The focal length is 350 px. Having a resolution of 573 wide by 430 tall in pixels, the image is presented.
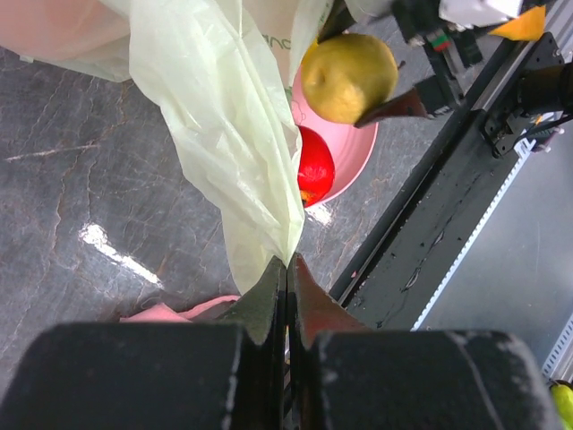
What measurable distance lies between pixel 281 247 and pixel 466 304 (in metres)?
0.497

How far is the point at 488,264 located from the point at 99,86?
1.858ft

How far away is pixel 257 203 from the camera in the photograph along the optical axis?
144mm

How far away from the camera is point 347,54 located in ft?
0.871

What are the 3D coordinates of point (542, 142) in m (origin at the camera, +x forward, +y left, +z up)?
(0.561, -0.405, 0.119)

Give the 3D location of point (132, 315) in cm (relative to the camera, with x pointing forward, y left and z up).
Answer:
(33.5, 15.3, -9.5)

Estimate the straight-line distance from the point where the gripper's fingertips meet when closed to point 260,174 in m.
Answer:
0.038

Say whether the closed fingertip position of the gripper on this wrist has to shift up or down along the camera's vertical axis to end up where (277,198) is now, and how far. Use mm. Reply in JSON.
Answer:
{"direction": "up", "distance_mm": 26}

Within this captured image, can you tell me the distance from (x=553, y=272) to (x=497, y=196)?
0.751 ft

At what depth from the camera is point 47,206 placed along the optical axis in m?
0.294

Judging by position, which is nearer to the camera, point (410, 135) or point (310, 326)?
point (310, 326)

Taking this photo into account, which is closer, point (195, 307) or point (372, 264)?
point (195, 307)

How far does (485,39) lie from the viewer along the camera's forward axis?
48.3 centimetres

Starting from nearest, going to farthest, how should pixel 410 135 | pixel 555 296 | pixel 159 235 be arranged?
pixel 159 235 < pixel 410 135 < pixel 555 296

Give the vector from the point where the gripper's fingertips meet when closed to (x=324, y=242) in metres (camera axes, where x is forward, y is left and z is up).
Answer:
(0.267, -0.041, -0.012)

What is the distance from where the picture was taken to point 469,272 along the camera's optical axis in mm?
530

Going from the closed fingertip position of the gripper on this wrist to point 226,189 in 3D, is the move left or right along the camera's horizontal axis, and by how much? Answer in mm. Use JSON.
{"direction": "left", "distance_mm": 25}

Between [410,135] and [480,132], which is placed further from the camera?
[480,132]

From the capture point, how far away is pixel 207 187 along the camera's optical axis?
15.3 cm

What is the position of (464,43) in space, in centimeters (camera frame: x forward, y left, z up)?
(17.6, -8.7, 8.7)

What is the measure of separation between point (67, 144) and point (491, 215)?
0.554 m

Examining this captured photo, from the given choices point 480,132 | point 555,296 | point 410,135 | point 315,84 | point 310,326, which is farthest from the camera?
point 555,296

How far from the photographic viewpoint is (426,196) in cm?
47.4

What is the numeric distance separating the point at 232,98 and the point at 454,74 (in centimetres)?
11.8

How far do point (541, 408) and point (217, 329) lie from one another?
2.9 centimetres

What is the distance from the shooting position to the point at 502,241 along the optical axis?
0.555 metres

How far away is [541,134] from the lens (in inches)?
21.74
